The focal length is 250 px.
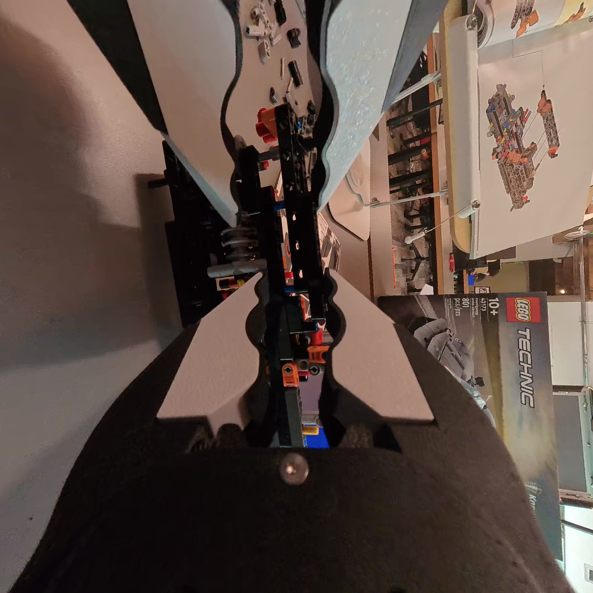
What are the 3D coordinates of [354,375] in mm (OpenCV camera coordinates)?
(17, 23, 73)

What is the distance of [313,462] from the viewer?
0.166 ft

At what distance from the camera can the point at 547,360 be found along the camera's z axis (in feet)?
1.23

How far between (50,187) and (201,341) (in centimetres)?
12.9

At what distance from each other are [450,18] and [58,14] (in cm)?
37.1

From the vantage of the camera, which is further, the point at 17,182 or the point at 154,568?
the point at 17,182

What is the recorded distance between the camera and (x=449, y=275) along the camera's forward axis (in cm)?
179.4

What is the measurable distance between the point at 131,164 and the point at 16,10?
7.4cm

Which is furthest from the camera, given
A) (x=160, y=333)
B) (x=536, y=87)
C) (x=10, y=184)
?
(x=536, y=87)

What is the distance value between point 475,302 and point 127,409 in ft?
1.68

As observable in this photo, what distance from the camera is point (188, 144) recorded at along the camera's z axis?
91mm

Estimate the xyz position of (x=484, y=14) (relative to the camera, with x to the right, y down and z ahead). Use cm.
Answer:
(19.6, -29.3, 25.9)

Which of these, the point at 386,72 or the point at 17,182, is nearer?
the point at 386,72

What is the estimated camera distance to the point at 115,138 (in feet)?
0.51

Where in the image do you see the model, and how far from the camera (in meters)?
(301, 231), 0.137 meters

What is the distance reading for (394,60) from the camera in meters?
0.08

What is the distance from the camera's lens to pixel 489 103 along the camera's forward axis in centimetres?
30.1

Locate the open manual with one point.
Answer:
(519, 134)

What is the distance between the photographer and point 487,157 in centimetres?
32.0
